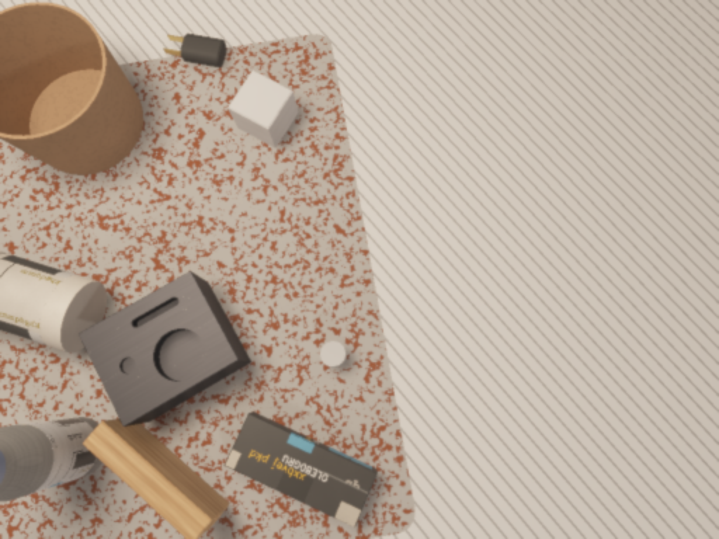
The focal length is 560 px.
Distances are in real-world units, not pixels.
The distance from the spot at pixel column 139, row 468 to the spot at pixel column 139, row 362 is 6.7 cm.
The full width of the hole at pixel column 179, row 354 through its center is 3.5 cm.
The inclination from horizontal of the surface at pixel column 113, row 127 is 86°.
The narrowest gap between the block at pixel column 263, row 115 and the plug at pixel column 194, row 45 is 3.9 cm.
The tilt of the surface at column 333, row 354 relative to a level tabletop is 0°.
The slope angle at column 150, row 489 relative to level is 0°.
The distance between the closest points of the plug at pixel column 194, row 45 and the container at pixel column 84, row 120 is 3.9 cm.
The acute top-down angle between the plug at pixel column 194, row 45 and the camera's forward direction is 76°.
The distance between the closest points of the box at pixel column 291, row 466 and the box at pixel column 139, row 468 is 2.1 cm.
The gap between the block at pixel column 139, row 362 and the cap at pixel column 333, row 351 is 5.3 cm.
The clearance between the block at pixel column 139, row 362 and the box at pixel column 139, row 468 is 0.4 cm.
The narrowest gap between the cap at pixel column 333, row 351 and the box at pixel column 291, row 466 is 5.2 cm.
